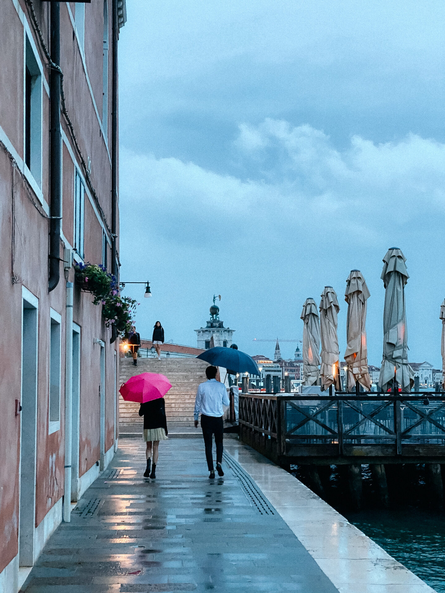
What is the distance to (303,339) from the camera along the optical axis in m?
23.0

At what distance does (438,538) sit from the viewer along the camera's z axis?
10.4m

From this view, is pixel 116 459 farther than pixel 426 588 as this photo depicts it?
Yes

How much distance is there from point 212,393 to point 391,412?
3.50m

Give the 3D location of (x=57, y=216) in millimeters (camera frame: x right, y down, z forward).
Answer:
(-1733, -840, 7535)

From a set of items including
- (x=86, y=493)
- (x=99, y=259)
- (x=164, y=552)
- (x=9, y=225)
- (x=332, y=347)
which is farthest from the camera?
(x=332, y=347)

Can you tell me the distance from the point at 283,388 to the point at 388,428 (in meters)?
19.6

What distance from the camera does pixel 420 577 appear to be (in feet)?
26.7

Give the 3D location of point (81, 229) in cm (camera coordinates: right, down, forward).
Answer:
(-207, -97, 1051)

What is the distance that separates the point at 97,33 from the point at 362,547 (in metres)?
10.5

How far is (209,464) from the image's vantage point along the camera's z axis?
39.4ft

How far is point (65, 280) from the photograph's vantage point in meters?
8.91

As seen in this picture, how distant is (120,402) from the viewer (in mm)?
25438

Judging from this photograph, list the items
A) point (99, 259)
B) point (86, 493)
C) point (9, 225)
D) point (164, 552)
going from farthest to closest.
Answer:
point (99, 259)
point (86, 493)
point (164, 552)
point (9, 225)

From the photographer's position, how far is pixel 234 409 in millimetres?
22922

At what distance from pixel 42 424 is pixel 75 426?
2876 millimetres

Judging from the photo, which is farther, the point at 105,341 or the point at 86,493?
the point at 105,341

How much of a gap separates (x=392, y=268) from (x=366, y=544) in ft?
30.5

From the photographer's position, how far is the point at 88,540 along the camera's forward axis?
7332mm

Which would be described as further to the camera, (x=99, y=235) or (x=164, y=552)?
(x=99, y=235)

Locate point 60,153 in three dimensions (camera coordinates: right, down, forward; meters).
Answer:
(-1.74, -1.53, 7.70)

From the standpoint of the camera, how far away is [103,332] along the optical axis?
46.8 ft

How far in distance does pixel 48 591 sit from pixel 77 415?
448 cm
